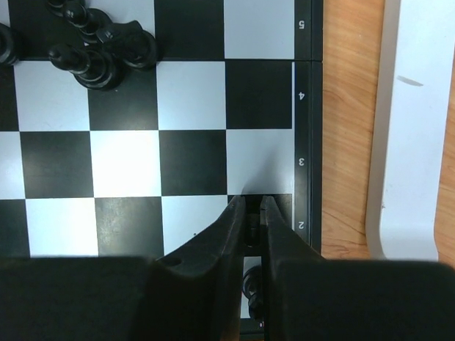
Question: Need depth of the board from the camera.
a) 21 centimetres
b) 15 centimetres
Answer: b)

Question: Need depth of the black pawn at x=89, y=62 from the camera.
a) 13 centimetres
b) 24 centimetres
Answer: a)

